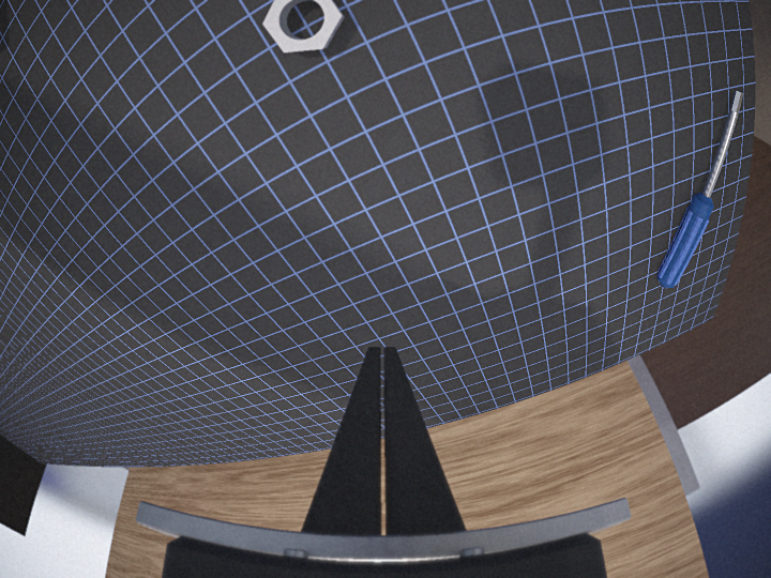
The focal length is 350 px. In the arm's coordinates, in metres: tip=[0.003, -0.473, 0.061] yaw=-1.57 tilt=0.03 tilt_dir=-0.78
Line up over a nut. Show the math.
Nut: at (283, 31)
Going straight down, the gripper lands at: (378, 254)
Error right in the picture: about -0.027 m
Error up in the picture: about 0.086 m
Picture right, in the arm's axes = (cos(yaw), sin(yaw)) = (cos(-1.57), sin(-1.57)) = (0.001, -1.000)
Picture up, in the arm's axes = (-sin(yaw), cos(yaw)) = (1.000, 0.001)
Move = error right * picture right + error up * picture up = -0.027 * (0.001, -1.000) + 0.086 * (1.000, 0.001) = (0.086, 0.027) m
New position = tip + move = (0.003, -0.473) + (0.086, 0.027) = (0.089, -0.446) m
Distance to move = sqrt(0.086^2 + 0.027^2) = 0.090 m
Lined up before moving (within 0.02 m)? 0.090 >= 0.02, so no
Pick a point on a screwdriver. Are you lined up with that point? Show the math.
Screwdriver: at (697, 210)
Going straight down, the gripper lands at: (378, 254)
Error right in the picture: about 0.148 m
Error up in the picture: about 0.034 m
Picture right, in the arm's axes = (cos(yaw), sin(yaw)) = (cos(-1.57), sin(-1.57)) = (0.001, -1.000)
Picture up, in the arm's axes = (-sin(yaw), cos(yaw)) = (1.000, 0.001)
Move = error right * picture right + error up * picture up = 0.148 * (0.001, -1.000) + 0.034 * (1.000, 0.001) = (0.034, -0.148) m
New position = tip + move = (0.003, -0.473) + (0.034, -0.148) = (0.037, -0.621) m
Distance to move = sqrt(0.034^2 + (-0.148)^2) = 0.152 m
Lined up (within 0.02 m)? 0.152 >= 0.02, so no
